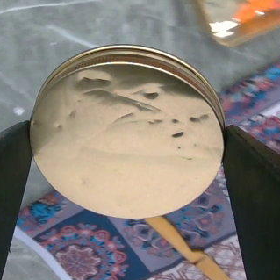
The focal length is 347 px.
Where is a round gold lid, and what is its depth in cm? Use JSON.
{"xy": [127, 131], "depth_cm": 13.4}
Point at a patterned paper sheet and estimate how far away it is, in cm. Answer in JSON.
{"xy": [106, 259], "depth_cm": 37.2}
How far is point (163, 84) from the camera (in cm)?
12.5
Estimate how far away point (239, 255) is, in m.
0.390
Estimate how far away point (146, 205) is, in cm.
15.1
